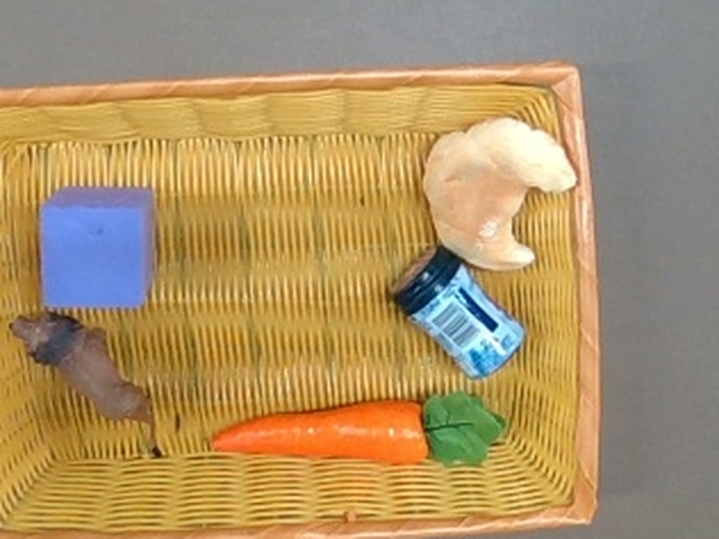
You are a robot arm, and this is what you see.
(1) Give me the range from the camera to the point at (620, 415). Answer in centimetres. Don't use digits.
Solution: sixty-one centimetres
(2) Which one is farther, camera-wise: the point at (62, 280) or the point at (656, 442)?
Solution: the point at (656, 442)
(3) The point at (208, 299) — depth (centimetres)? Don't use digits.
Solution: fifty-eight centimetres
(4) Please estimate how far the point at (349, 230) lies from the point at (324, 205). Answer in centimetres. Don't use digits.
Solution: two centimetres
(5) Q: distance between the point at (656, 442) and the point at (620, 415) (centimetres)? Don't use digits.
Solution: three centimetres
